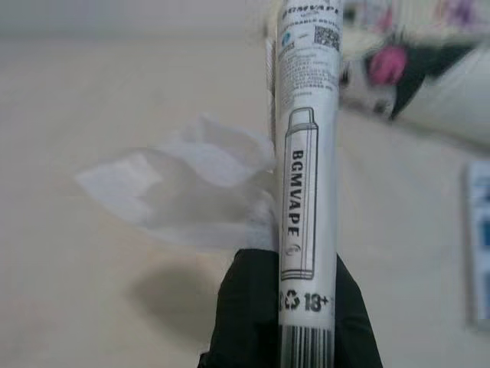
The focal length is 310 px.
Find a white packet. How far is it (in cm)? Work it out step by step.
Position in the image: (308, 138)
Endpoints: (279, 183), (334, 184)
Apparent size = √((334 − 279)² + (184 − 183)²) = 55 px
Actual size ≈ 1.3 cm
Distance = focal length × actual size ÷ apparent size = 310 × 1.3 ÷ 55 = 7.3 cm
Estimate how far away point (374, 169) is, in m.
0.30
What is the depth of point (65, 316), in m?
0.19
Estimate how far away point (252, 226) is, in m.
0.08
